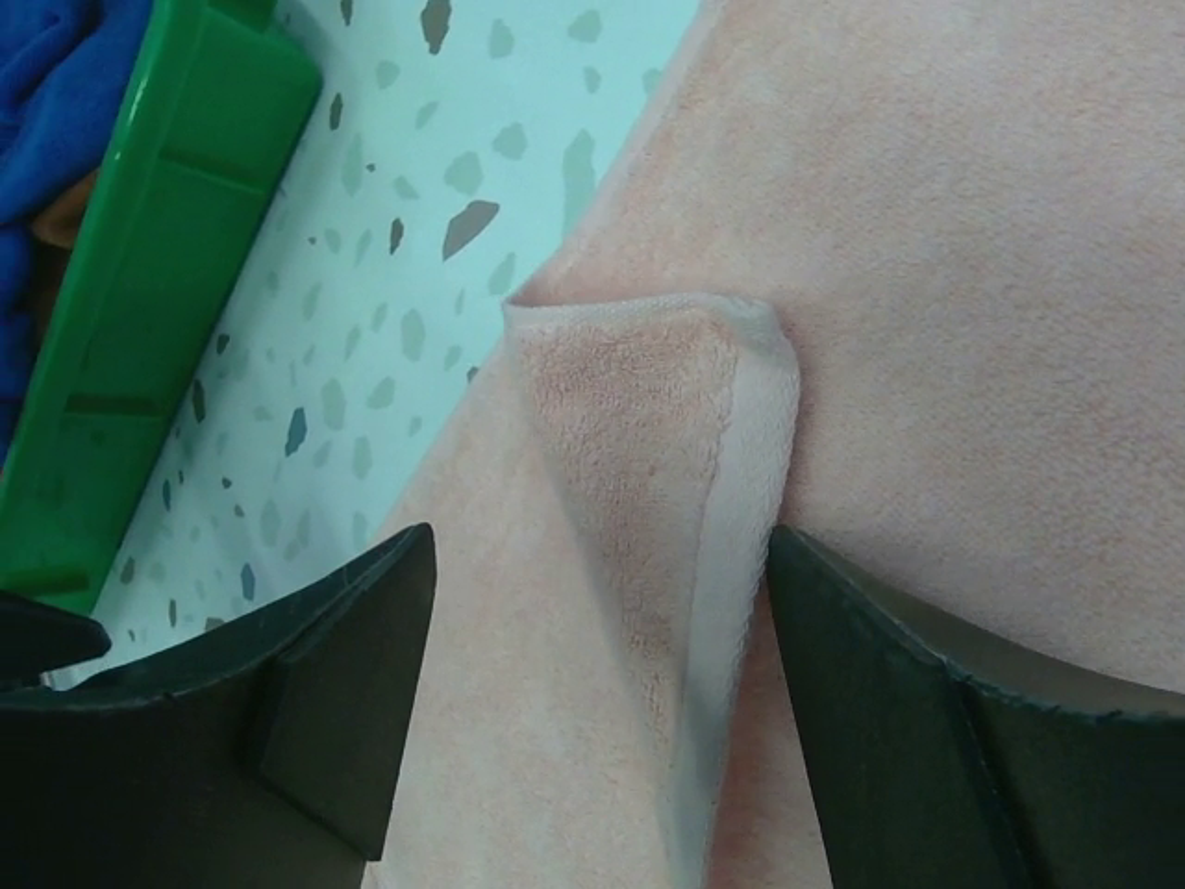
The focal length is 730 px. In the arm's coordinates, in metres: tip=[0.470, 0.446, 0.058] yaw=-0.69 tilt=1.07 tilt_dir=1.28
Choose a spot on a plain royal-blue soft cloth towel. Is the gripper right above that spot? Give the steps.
Plain royal-blue soft cloth towel: pixel (67, 50)
Spot straight below the gripper: (669, 538)
Gap right in the image ≈ -0.244 m
Gap up in the image ≈ 0.185 m
Image right, in the arm's axes = (cos(yaw), sin(yaw)) = (cos(-0.69), sin(-0.69)) = (0.771, -0.637)
Image up, in the arm's axes = (-sin(yaw), cos(yaw)) = (0.637, 0.771)
Move = gap right × image right + gap up × image up = -0.244 × (0.771, -0.637) + 0.185 × (0.637, 0.771) = (-0.070, 0.298) m
Goal = tip + move = (0.470, 0.446) + (-0.070, 0.298) = (0.400, 0.744) m
Distance to move = √((-0.070)² + 0.298²) = 0.306 m
Lined up (within 0.02 m)? 0.306 ≥ 0.02, so no
